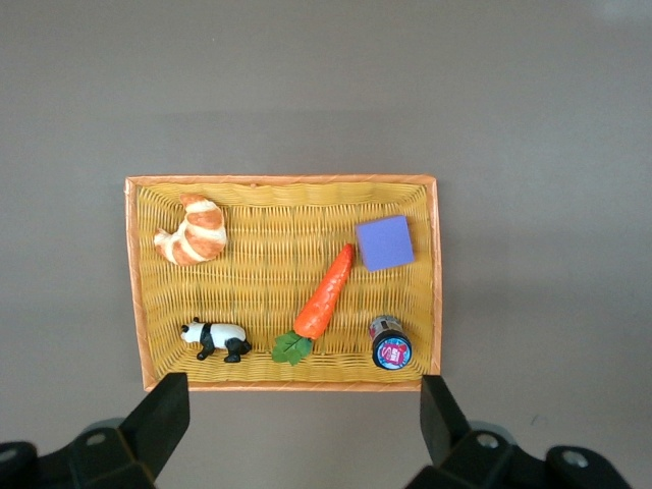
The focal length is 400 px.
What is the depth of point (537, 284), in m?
0.57
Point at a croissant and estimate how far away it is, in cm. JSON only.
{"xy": [198, 241], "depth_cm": 51.0}
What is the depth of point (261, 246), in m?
0.56
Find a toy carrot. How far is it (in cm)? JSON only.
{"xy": [292, 346], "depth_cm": 53.9}
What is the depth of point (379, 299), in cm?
56.5
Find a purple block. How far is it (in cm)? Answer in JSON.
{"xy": [383, 238], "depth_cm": 49.7}
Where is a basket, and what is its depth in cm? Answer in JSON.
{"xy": [290, 224], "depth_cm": 56.0}
